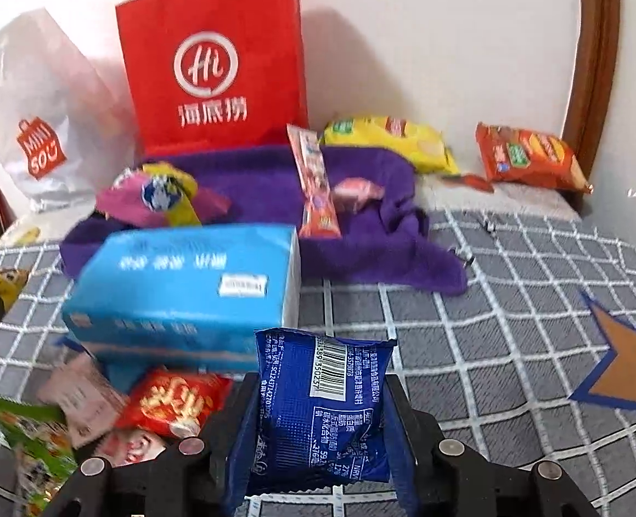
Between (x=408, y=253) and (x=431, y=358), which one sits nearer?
(x=431, y=358)

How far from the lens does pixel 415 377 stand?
0.641 ft

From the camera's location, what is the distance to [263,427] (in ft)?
0.315

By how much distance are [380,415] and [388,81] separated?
0.491 m

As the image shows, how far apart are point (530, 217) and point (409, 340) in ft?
0.766

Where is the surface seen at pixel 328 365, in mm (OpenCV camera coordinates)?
(4, 36, 110)

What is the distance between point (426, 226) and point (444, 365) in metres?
0.129

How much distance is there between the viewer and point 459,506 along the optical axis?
0.050m

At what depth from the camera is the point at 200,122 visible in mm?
395

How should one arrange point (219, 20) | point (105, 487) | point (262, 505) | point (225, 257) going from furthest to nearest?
point (219, 20), point (225, 257), point (262, 505), point (105, 487)

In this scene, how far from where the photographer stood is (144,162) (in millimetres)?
409

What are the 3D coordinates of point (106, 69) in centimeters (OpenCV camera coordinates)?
(-35.4, -33.2, 42.4)

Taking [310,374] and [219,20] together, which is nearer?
[310,374]

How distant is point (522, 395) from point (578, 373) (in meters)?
0.057

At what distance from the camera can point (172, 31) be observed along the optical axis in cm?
31.2

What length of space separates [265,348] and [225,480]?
0.054 m

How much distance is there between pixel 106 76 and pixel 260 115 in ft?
1.058

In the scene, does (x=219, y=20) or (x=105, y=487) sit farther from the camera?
(x=219, y=20)

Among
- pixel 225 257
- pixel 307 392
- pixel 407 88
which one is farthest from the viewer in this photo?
pixel 407 88

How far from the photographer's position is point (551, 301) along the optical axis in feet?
0.778

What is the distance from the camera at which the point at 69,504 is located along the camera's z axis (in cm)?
4.3

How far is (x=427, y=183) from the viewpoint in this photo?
40.1 cm

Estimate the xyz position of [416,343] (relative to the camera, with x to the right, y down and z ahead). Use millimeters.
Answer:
(66, 56, 216)
